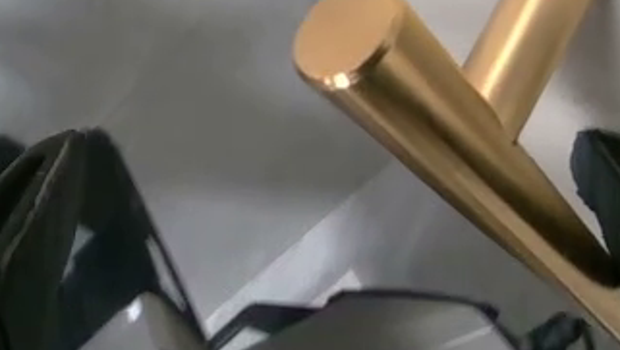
Is the distance from the camera to the spot at (508, 300) greater than the distance to the spot at (354, 321)?
Answer: Yes
From where this photo was taken, how far away is the spot at (128, 275)? I need it in inches. Digits only.
Answer: 18.8
Find the distance between the spot at (447, 271) and the camera. I need it in inches. Digits only.
Answer: 34.7
Distance from the spot at (354, 321) to the spot at (128, 275)? I need it in inches. Digits only.
Answer: 9.4
Quick check: how far is the spot at (508, 300) from the spot at (447, 271)? I need it in inches. Digits only.
Answer: 4.1
